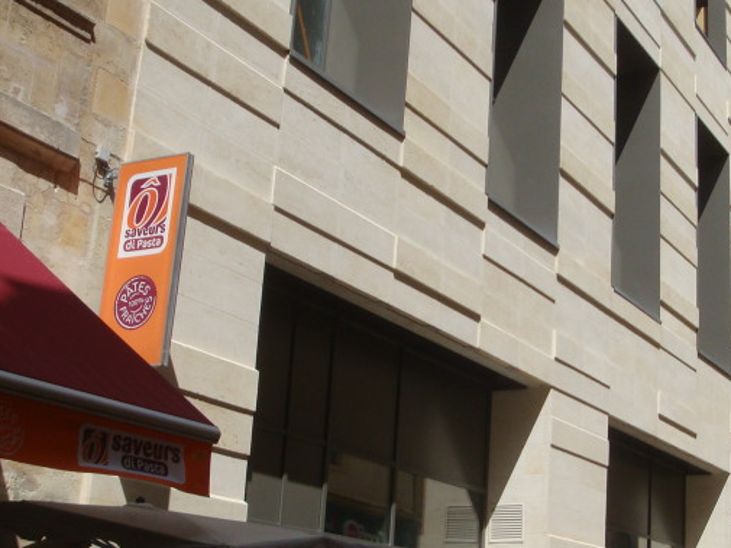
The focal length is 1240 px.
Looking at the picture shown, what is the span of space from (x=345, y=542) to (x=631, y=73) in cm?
1227

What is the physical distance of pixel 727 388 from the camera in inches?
763

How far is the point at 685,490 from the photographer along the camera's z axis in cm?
1903

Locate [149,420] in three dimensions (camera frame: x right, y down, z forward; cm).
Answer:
(-107, 74, 630)

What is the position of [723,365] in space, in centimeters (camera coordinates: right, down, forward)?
(572, 145, 1930)

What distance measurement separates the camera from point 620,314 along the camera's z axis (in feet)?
51.8

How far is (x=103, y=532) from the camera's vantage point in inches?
264

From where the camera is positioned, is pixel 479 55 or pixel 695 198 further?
pixel 695 198

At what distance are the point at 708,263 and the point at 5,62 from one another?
564 inches

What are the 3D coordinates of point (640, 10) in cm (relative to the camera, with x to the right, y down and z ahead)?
(393, -376, 1762)

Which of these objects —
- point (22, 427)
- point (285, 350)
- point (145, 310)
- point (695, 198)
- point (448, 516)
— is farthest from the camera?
point (695, 198)

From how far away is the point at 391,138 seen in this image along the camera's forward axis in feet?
38.5

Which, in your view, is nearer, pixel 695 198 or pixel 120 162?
pixel 120 162

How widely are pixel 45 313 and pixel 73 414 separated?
2.80 feet

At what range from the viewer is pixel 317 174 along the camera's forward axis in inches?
422

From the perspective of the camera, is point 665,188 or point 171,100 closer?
point 171,100

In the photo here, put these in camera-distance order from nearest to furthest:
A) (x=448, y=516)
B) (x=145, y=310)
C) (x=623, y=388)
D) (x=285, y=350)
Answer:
(x=145, y=310), (x=285, y=350), (x=448, y=516), (x=623, y=388)

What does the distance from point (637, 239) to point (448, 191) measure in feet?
18.9

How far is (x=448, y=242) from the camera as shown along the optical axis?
40.5 ft

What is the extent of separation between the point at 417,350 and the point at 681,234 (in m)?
7.00

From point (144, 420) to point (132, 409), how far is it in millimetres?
80

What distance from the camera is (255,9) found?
33.7 ft

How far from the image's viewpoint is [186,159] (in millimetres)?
8471
